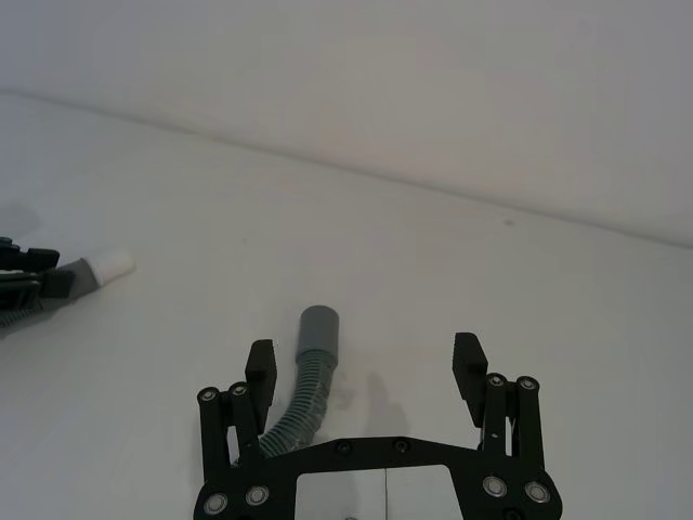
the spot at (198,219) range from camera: 39.3 cm
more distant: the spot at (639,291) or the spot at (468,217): the spot at (468,217)
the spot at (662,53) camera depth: 37.5 cm
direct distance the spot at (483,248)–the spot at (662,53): 23.3 cm
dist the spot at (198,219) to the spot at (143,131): 20.6 cm
